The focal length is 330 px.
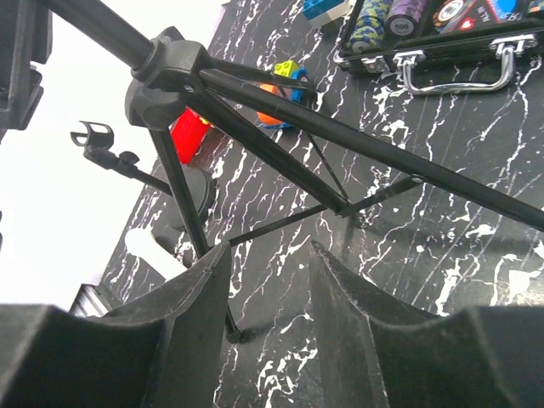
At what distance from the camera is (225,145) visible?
0.585 metres

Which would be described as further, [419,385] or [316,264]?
[316,264]

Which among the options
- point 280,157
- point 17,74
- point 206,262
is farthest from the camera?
point 280,157

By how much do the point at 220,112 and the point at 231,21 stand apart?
0.643 meters

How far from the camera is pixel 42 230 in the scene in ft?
2.188

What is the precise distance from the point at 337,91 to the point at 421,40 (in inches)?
5.18

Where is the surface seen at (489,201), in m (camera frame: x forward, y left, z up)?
(0.208, -0.137, 0.004)

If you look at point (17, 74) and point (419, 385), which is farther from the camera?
point (17, 74)

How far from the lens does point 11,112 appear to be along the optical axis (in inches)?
6.13

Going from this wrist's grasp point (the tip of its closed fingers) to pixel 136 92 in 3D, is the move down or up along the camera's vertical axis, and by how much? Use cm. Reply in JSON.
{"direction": "up", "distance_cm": 8.5}

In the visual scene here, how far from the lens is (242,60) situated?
0.652m

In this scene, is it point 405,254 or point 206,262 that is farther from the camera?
point 405,254

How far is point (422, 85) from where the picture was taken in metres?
0.373

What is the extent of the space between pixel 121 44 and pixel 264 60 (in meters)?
0.468

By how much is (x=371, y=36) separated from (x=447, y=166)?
187mm

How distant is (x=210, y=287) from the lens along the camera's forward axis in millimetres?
100

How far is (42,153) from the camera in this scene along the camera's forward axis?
25.12 inches

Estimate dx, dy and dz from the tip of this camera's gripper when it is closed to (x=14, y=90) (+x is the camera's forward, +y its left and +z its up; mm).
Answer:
(4, 119, 74)

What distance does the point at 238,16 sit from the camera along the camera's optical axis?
2.390 feet

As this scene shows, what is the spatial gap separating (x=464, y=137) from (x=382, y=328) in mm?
334

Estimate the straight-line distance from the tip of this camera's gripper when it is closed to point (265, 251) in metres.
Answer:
0.293

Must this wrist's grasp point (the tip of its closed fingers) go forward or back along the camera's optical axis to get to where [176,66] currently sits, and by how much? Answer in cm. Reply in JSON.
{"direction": "forward", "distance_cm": 2.6}

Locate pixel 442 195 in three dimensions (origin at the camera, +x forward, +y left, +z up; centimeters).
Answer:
(32.2, -16.5, 1.2)

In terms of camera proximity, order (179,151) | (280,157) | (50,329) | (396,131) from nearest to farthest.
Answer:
(50,329) < (280,157) < (396,131) < (179,151)

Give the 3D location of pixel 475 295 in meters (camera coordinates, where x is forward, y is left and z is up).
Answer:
(0.276, -0.170, -0.073)

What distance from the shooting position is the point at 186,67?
6.84 inches
